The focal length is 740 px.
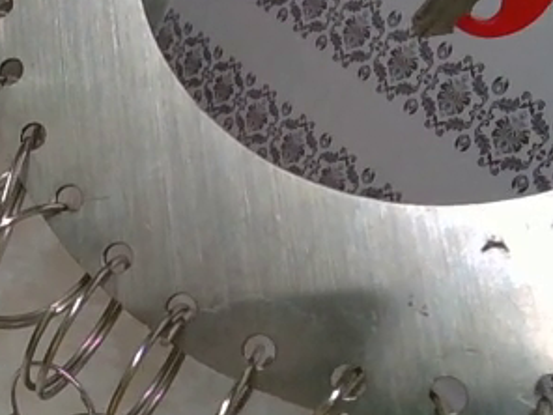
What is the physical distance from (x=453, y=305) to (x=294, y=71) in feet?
2.222

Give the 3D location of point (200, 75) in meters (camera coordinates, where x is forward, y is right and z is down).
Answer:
(0.842, -0.088, -0.152)

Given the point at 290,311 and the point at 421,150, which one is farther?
the point at 421,150

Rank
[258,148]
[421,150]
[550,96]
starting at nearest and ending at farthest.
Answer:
[550,96], [421,150], [258,148]

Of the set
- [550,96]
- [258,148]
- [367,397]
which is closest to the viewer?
[367,397]

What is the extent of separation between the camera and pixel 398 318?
9.9cm

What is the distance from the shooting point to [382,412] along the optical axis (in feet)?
0.322

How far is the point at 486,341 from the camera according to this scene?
0.097 meters

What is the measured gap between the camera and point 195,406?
0.486 meters

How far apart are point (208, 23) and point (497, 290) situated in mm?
775

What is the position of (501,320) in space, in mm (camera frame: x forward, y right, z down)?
(97, 28, 14)

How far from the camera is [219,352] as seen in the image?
0.103m

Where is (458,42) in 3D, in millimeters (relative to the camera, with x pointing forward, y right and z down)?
(648, 154, -141)

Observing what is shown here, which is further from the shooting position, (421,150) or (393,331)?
(421,150)

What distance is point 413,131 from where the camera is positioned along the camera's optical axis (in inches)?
26.69

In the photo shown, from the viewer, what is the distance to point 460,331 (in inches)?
3.86

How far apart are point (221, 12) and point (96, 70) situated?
0.743 m

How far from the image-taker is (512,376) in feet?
0.316

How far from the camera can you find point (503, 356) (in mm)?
97

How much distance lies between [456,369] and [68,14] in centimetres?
7.3

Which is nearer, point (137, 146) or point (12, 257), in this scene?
point (137, 146)

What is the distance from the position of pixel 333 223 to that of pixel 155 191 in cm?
2.5

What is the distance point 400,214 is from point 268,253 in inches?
0.73
